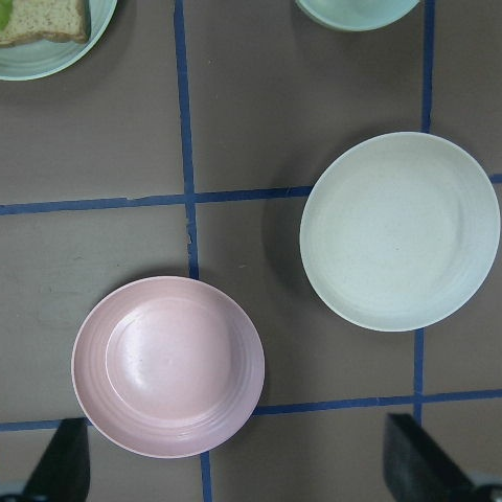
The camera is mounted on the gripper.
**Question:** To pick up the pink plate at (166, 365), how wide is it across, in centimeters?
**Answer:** approximately 20.7 cm

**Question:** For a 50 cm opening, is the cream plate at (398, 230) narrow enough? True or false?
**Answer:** true

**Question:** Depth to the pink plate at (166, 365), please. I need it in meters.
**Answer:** approximately 0.529 m

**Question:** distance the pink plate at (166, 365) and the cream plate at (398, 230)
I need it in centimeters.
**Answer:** approximately 28.6 cm

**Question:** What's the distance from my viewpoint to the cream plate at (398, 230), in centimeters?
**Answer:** approximately 50.5 cm

